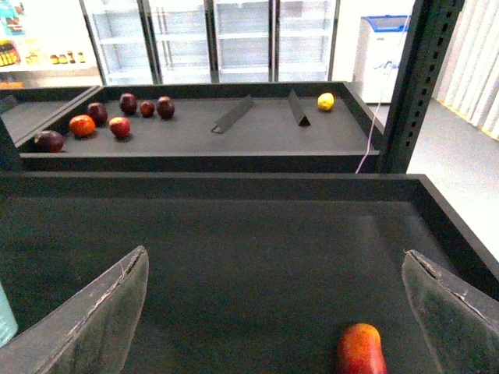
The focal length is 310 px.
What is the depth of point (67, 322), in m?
0.07
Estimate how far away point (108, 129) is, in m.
1.20
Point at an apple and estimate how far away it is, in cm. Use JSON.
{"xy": [362, 350], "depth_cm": 42.2}
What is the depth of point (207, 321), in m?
0.52
